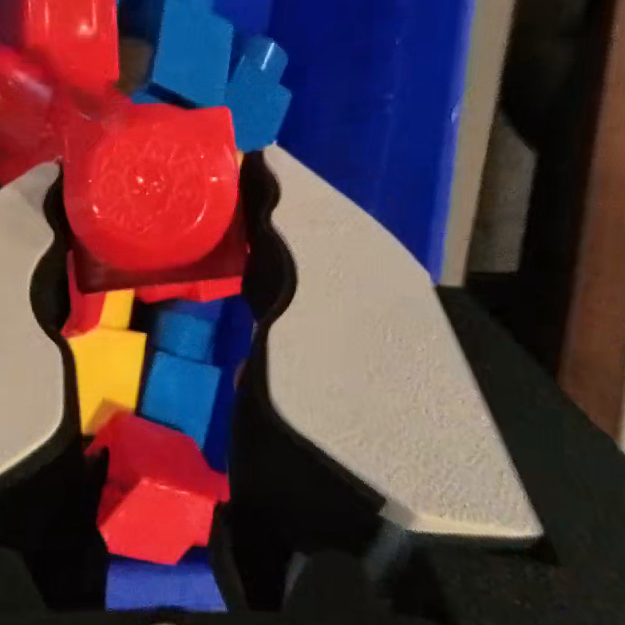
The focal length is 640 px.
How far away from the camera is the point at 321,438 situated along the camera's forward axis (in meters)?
0.074

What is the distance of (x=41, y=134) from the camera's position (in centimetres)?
15.9

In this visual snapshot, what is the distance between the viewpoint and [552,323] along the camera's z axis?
416 mm

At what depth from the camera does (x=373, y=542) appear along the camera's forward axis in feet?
0.228

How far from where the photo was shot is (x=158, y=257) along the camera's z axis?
96mm

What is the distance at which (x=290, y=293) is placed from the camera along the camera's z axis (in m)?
0.093

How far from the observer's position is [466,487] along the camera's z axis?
0.240 feet
